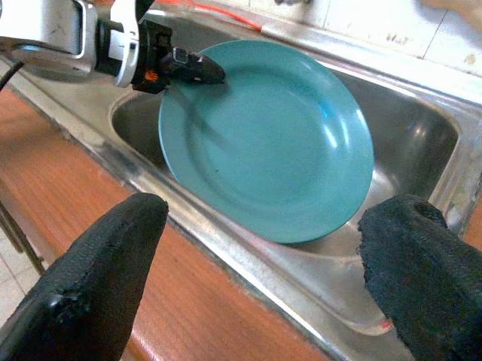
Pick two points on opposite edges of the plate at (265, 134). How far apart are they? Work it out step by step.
Actual span ≈ 20.1 cm
Endpoints: (196, 84), (360, 204)
Apparent span = √((360 - 196)² + (204 - 84)²) = 203 px
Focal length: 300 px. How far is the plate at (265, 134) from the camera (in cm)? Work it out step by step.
Distance from the camera = focal length × actual span / apparent span = 300 × 20.1 / 203 = 29.7 cm
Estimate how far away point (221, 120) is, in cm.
31.3
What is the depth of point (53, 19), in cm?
22.3
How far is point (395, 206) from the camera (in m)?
0.09
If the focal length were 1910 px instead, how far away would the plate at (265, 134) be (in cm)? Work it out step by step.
Distance from the camera = focal length × actual span / apparent span = 1910 × 20.1 / 203 = 189.1 cm
